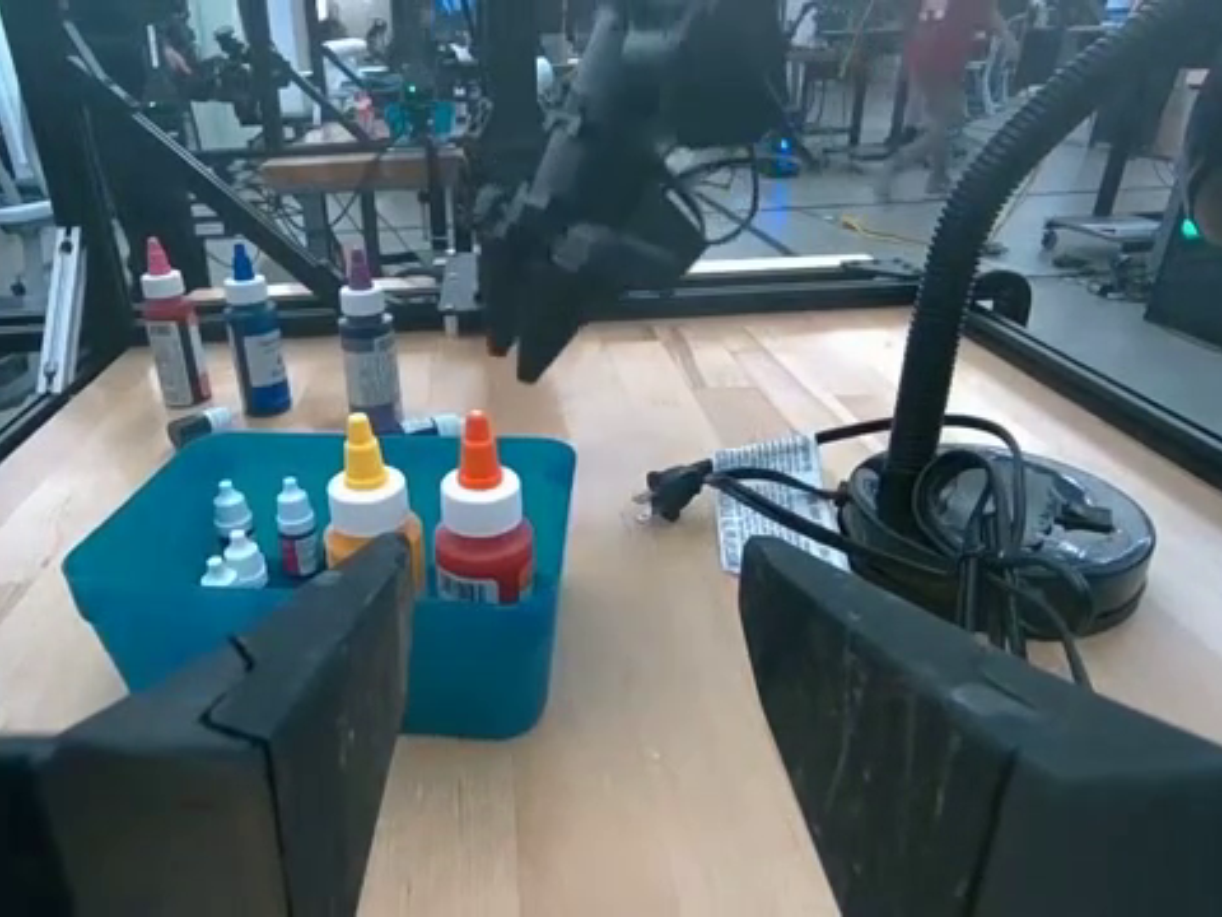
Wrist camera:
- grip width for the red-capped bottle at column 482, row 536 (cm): 2.6
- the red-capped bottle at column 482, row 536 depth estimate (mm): 270
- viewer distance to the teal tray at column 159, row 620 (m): 0.283
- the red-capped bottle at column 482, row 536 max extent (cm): 6.2
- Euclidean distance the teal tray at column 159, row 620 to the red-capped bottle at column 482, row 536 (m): 0.116
